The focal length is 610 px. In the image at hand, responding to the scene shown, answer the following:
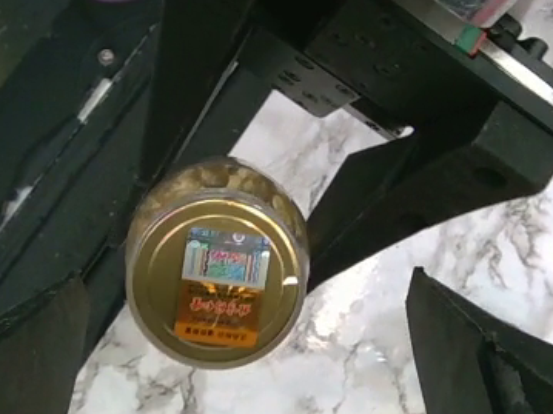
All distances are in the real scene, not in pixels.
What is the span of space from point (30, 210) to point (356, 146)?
0.234m

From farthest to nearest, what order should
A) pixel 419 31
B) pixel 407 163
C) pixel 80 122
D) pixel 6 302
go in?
1. pixel 80 122
2. pixel 6 302
3. pixel 407 163
4. pixel 419 31

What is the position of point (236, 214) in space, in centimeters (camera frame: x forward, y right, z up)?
(13.3, -0.9, -0.2)

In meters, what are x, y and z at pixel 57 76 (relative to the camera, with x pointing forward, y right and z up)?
(0.430, -0.156, 0.093)

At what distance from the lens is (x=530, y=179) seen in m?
0.132

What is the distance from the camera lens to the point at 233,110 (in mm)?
442

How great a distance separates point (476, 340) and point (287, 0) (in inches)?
3.86

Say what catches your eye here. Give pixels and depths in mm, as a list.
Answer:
- lid (216, 260): 131 mm

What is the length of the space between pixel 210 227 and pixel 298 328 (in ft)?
0.966

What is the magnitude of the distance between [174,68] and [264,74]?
0.191 ft

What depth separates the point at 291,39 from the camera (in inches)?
6.75

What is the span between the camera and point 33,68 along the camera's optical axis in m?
0.429

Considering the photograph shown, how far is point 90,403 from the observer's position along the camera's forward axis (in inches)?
15.33

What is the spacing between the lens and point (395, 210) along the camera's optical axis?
16.4 cm

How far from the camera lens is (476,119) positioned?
0.445 feet

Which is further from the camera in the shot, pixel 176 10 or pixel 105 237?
pixel 105 237

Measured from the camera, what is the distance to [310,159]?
439 millimetres

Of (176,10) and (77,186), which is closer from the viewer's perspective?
(176,10)
